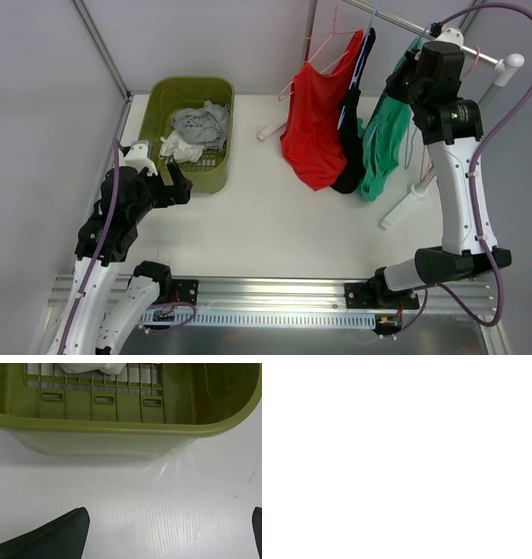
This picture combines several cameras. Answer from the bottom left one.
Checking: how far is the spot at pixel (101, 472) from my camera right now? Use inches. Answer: 15.0in
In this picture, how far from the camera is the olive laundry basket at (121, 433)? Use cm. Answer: 22.4cm
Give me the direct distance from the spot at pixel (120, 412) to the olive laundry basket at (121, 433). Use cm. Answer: 16.9cm
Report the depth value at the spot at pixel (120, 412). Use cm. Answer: 38.7cm
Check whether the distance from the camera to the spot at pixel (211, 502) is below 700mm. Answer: yes
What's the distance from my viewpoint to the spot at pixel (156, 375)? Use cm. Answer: 40.7cm
